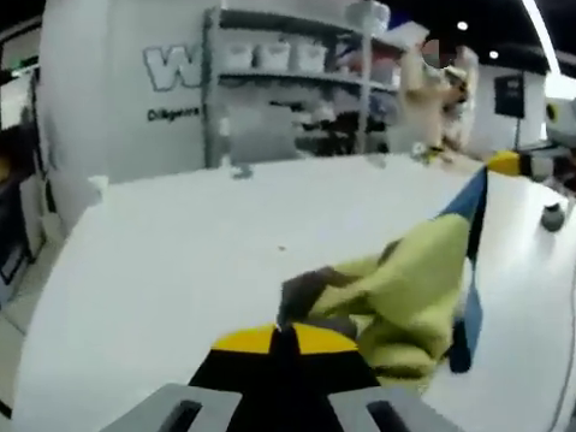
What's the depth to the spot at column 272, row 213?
397mm

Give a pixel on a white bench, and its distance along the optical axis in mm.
column 180, row 249, 293mm

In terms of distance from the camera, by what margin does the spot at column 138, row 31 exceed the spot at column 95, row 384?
1075mm

